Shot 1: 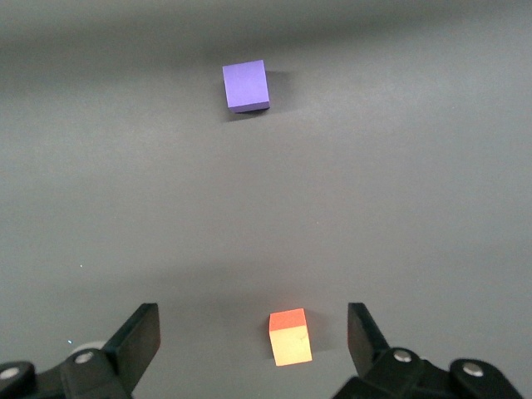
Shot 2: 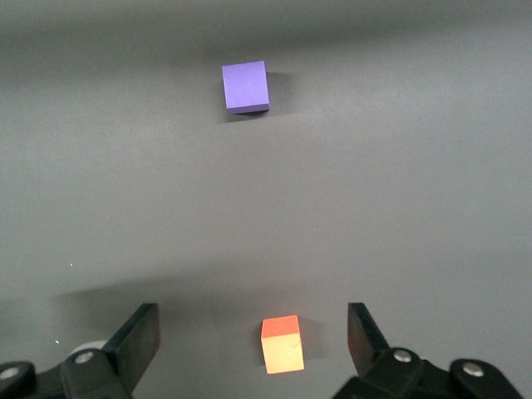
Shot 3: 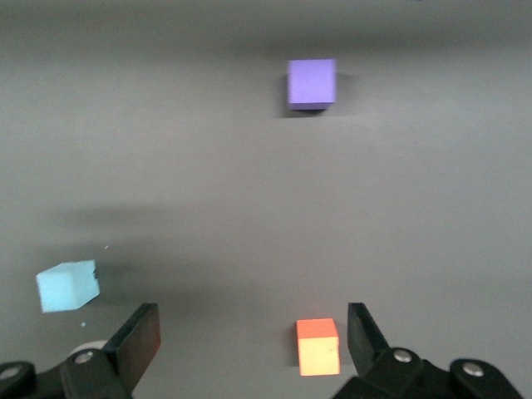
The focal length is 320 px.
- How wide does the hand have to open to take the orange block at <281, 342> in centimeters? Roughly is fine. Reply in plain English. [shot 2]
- About 6 cm across.
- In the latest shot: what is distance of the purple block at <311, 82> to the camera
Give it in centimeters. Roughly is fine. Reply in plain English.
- Looks like 46 cm.
